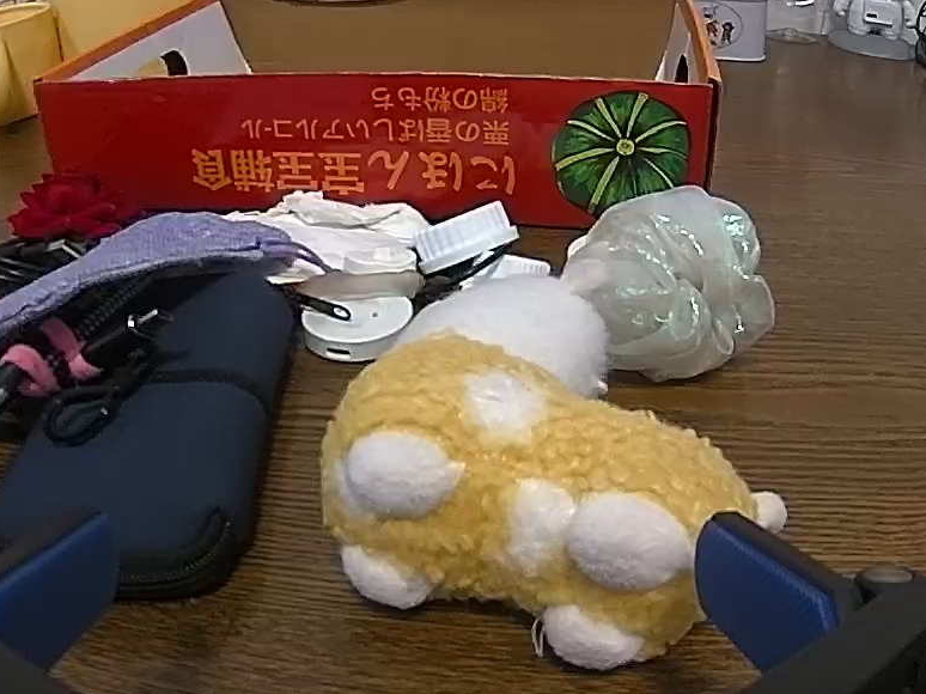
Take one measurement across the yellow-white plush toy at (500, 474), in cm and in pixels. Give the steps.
Physical size ≈ 9.5 cm
Edges: (383, 357), (670, 644)
Apparent size = √((670 − 383)² + (644 − 357)²) = 406 px
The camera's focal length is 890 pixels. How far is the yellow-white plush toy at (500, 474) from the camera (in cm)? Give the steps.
Depth = focal length × physical size / apparent size = 890 × 9.5 / 406 = 20.8 cm
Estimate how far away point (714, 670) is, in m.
0.189
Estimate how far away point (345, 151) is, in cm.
40.0
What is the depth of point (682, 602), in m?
0.179
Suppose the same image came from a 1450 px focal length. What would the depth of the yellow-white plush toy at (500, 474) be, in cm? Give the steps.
Depth = focal length × physical size / apparent size = 1450 × 9.5 / 406 = 33.9 cm
